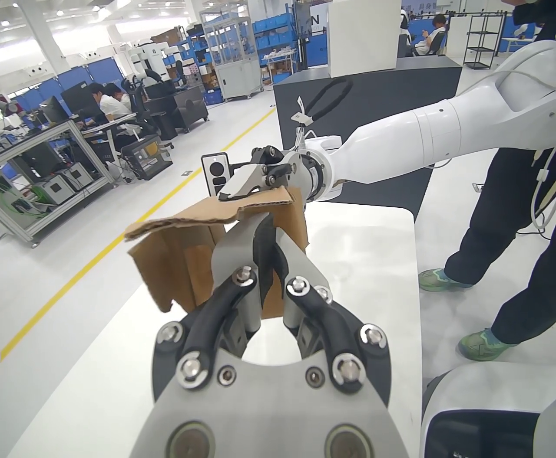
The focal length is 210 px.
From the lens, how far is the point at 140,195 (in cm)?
235.3

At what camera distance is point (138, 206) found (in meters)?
2.181

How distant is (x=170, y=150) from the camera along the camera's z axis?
336.7 centimetres

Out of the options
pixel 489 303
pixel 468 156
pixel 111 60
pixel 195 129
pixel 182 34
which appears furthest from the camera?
pixel 182 34

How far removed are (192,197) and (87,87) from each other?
1742 millimetres

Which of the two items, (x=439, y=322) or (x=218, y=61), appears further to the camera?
(x=218, y=61)

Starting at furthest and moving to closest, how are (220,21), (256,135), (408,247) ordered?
1. (220,21)
2. (256,135)
3. (408,247)

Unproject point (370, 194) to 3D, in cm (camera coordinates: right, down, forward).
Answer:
(54.0, -19.9, 111.9)

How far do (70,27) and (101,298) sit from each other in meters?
7.065

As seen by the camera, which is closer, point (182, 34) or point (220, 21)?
point (220, 21)

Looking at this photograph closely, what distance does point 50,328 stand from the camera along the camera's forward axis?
126.0 centimetres

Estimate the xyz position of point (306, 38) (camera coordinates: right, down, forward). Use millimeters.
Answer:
(983, -5353, 5480)

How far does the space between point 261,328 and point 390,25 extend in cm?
104.8

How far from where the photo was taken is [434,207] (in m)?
1.433

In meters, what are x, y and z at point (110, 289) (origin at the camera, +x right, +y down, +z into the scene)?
(-1.125, 0.410, 1.408)

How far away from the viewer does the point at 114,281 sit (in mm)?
1459

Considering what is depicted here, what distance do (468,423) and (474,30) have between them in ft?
20.926

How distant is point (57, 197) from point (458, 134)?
322.0cm

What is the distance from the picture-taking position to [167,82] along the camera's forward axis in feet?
11.874

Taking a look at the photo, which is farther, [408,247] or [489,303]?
[489,303]

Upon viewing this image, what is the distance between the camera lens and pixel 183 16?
18.534 feet

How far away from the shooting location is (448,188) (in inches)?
60.25

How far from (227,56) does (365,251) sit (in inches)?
252.04
